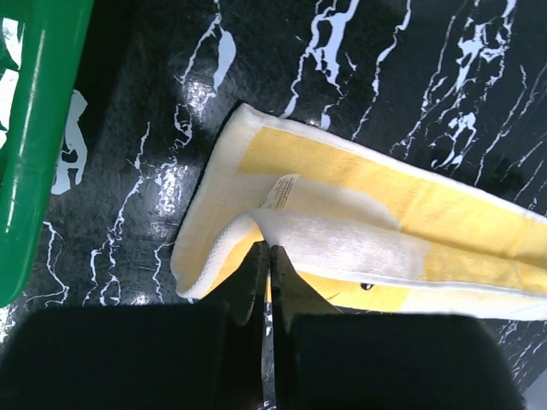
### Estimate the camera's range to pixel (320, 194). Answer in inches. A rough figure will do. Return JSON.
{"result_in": 8}

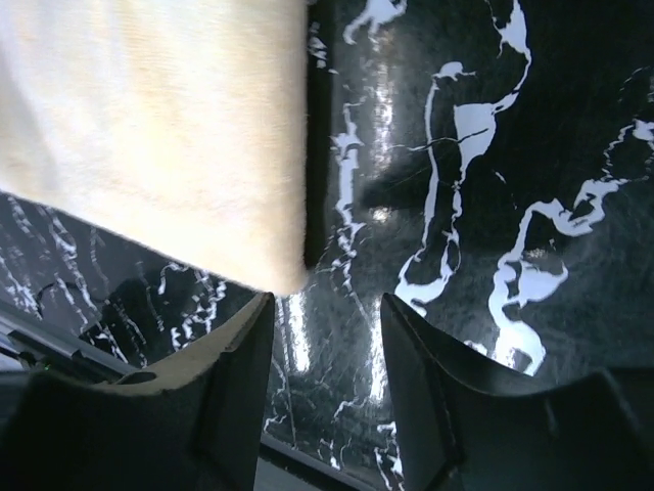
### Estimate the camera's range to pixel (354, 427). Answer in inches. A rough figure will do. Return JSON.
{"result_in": 10}

